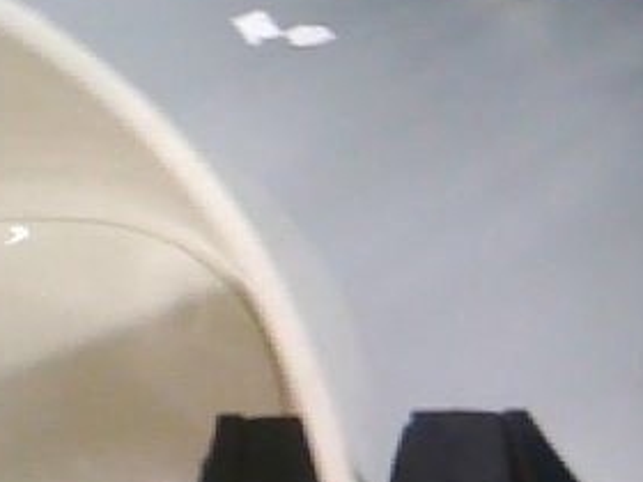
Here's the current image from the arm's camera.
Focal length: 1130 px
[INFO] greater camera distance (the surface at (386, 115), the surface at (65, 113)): The surface at (386, 115).
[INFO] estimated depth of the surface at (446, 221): 1.4 m.
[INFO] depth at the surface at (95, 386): 0.2 m.
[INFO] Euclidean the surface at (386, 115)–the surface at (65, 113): 1.4 m.
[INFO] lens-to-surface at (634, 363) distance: 1.2 m.
